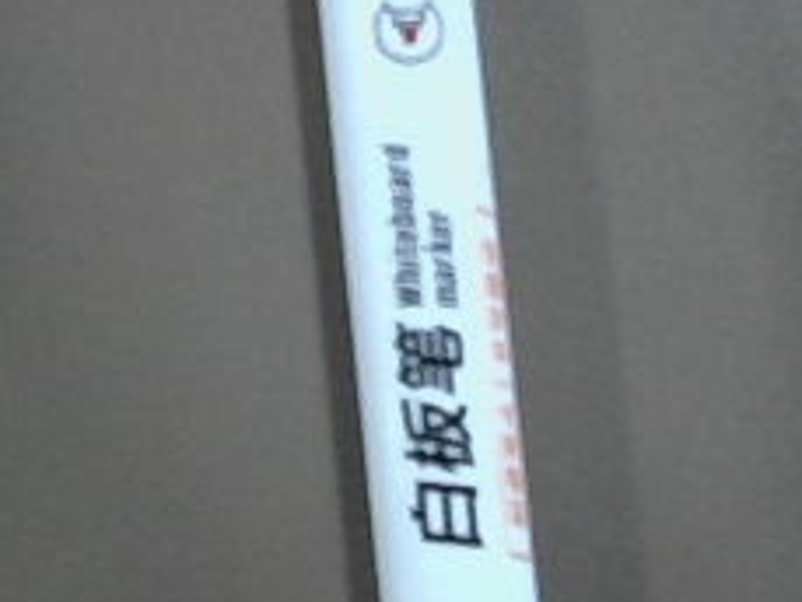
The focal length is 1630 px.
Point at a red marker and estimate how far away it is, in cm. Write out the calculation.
Pixel: (453, 551)
Opposite edges: (373, 501), (523, 484)
Span in pixels = √((523 − 373)² + (501 − 484)²) = 151 px
Actual span ≈ 1.4 cm
Depth = focal length × actual span ÷ span in pixels = 1630 × 1.4 ÷ 151 = 15.1 cm
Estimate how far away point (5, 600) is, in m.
0.167
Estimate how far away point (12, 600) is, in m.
0.167
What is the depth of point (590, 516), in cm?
16.5
